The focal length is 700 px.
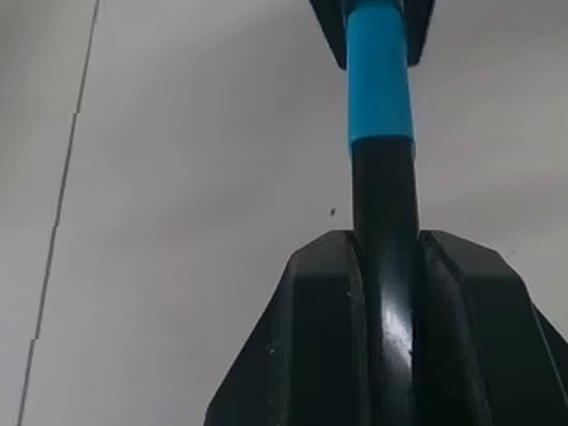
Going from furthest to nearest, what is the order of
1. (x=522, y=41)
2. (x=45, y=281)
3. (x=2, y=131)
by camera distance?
(x=2, y=131)
(x=45, y=281)
(x=522, y=41)

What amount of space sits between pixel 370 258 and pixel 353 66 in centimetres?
3.8

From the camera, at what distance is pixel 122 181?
0.247 metres

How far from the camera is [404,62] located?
11.0cm

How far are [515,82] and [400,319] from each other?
0.128 m

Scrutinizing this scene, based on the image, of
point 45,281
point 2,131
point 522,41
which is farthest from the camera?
point 2,131

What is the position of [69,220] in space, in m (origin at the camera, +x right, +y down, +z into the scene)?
(-0.075, 0.002, 0.250)

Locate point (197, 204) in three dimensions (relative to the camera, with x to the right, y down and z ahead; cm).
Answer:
(-2.7, -0.3, 22.5)

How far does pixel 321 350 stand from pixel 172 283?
153 millimetres

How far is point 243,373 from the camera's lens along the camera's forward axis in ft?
0.233

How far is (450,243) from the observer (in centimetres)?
8.7

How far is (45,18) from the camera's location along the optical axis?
0.320 meters

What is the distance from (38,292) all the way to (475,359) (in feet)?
0.662

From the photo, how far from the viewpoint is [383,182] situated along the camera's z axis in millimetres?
96

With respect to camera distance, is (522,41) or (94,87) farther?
(94,87)

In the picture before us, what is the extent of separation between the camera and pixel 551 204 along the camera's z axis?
0.558 ft

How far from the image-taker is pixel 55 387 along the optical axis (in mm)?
217

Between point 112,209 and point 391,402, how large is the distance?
182mm

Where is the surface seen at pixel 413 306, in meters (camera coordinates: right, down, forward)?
(0.015, 0.011, 0.083)

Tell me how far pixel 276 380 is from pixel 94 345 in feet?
0.539

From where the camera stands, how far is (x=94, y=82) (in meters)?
0.281
